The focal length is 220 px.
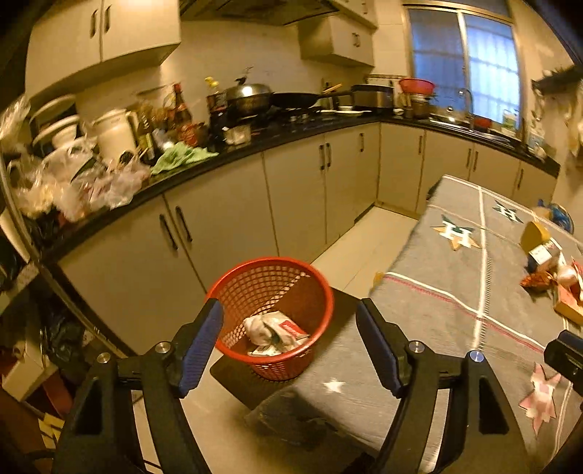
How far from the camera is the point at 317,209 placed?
1187mm

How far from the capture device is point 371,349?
8.8 centimetres

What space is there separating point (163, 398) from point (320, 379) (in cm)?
16.3

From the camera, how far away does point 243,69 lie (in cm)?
104.4

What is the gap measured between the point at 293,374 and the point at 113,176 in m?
0.64

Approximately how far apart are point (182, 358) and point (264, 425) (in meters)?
0.26

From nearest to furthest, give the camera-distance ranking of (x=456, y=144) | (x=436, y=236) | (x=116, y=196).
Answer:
(x=436, y=236) → (x=116, y=196) → (x=456, y=144)

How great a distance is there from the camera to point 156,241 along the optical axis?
0.59 metres

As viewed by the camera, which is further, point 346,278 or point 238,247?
point 346,278

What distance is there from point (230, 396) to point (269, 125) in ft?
4.04

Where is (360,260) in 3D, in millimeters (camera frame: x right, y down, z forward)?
(441, 117, 1344)

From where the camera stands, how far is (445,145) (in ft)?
3.79

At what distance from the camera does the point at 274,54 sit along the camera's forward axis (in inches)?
44.55

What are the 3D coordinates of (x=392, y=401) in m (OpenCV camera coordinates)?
(0.090, 0.140, 0.144)

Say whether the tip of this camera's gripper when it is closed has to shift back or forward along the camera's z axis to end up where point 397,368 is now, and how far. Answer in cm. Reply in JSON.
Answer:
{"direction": "back", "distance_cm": 6.7}

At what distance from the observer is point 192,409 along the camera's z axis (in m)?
0.68

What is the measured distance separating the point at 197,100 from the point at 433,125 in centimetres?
150.3

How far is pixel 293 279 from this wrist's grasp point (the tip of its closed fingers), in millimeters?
291

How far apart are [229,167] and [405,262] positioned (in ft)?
2.03

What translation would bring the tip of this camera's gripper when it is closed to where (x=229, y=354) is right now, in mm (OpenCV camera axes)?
(-80, 116, 134)

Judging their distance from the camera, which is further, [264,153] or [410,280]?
[264,153]

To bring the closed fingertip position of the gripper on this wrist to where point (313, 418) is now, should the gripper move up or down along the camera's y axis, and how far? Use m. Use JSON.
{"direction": "down", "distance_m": 0.128}

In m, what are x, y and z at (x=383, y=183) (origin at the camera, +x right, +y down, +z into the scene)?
(0.764, -0.480, 1.675)

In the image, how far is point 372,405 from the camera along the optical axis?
146 mm

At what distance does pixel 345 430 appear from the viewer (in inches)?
5.24

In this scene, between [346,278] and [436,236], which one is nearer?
[436,236]

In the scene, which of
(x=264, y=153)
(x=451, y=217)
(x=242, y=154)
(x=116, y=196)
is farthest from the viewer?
(x=264, y=153)
